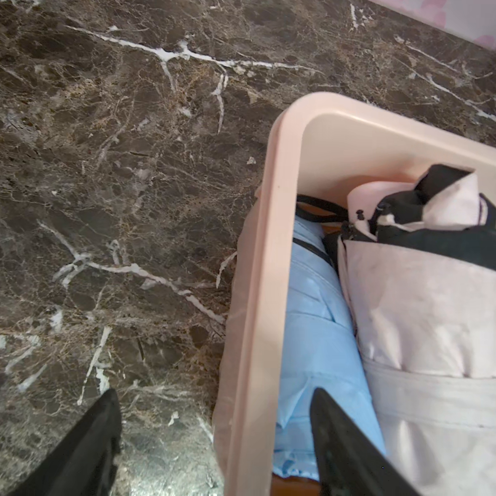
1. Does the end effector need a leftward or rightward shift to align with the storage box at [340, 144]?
Easy: right.
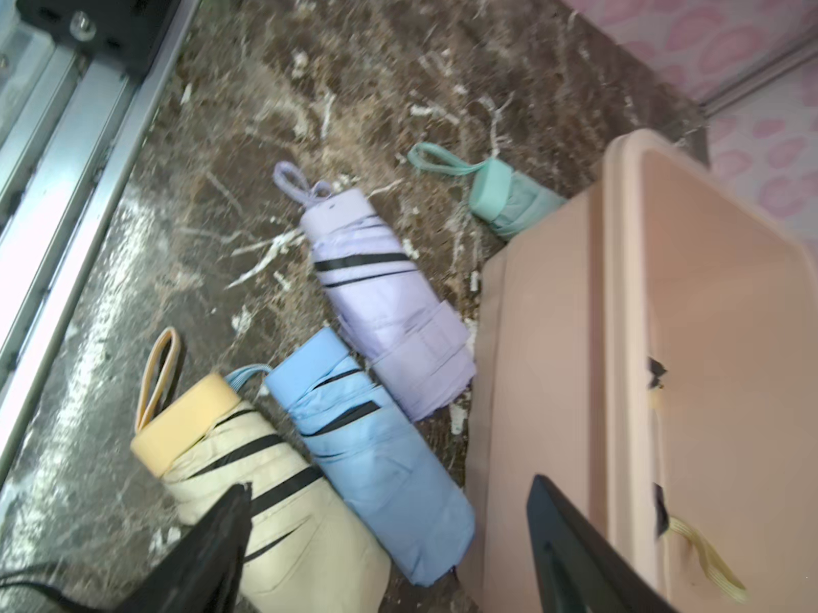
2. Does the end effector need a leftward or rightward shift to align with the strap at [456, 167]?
Easy: right.
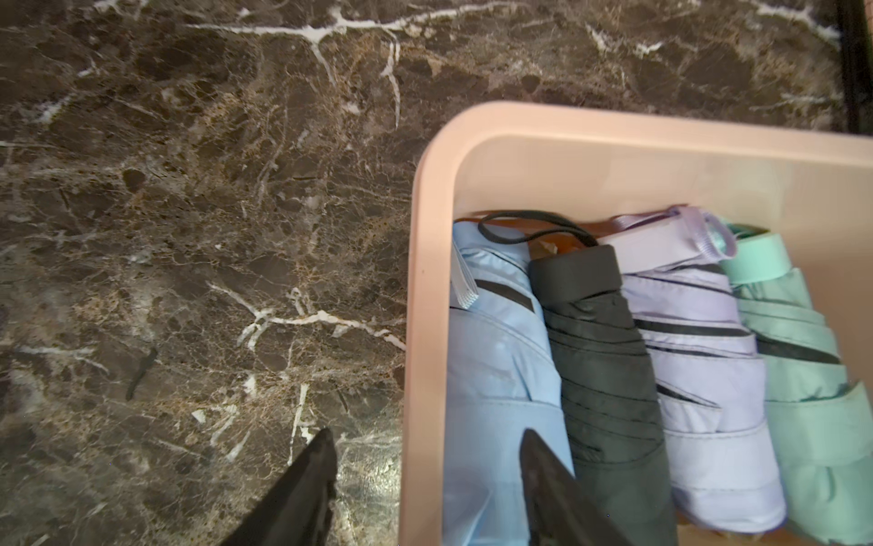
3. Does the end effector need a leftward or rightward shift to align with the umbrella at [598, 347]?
Easy: right.
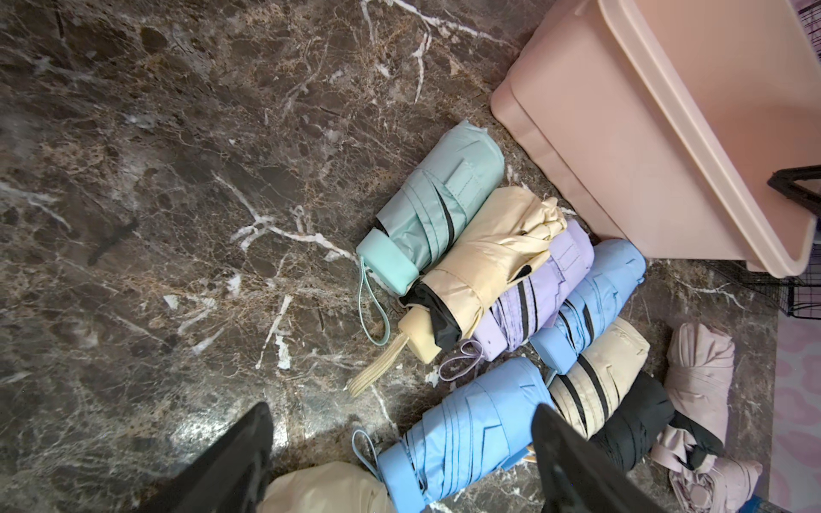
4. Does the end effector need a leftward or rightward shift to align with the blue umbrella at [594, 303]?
Easy: right.
